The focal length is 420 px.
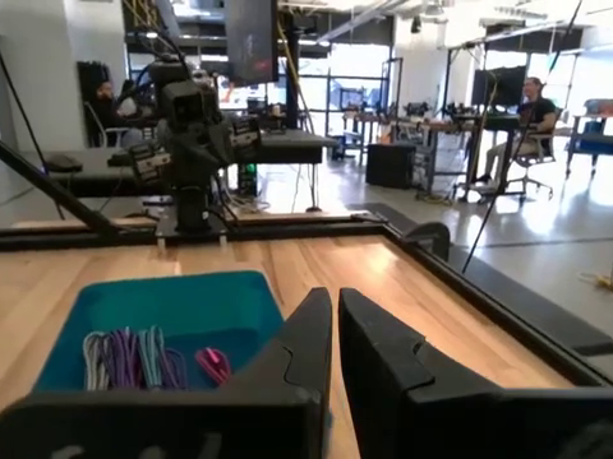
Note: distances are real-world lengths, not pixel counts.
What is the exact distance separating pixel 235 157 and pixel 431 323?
34.4 cm

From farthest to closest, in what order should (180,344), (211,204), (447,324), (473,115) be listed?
(473,115), (211,204), (447,324), (180,344)

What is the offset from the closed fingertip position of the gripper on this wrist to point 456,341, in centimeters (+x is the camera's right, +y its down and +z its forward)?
(16.0, 10.6, 35.8)

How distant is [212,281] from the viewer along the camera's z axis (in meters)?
0.491

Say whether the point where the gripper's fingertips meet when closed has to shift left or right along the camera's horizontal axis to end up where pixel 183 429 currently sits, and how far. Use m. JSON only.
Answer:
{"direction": "left", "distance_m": 0.019}

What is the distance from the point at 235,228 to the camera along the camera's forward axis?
787mm

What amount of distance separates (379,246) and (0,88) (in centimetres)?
594.5

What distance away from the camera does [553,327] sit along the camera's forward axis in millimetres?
2278

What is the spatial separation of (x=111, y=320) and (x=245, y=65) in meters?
0.969

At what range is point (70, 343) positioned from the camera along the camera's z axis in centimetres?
35.4

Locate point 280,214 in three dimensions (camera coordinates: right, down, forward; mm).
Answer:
(-58, -32, 909)

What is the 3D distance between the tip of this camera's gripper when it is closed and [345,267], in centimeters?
55.7

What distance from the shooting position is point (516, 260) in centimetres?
322.9

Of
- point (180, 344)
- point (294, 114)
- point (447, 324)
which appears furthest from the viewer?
point (294, 114)

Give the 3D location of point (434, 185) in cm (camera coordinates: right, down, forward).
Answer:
(164.2, -56.5, 536.1)

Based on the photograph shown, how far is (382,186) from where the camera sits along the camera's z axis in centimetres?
556.6

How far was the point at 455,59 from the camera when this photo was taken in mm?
5467

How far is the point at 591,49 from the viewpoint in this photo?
16.142 feet

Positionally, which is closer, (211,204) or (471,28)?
(211,204)

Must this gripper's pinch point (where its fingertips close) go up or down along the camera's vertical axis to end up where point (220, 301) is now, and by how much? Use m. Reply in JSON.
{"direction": "down", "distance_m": 0.067}

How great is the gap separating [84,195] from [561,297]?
9.026 ft

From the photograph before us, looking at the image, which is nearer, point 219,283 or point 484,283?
point 219,283

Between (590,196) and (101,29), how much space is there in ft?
21.804

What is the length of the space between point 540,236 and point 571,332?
1.788 metres

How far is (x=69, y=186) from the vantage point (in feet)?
3.274

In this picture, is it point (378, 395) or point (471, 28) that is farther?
point (471, 28)

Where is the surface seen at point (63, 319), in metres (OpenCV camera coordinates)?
(-0.289, 0.107, 0.483)
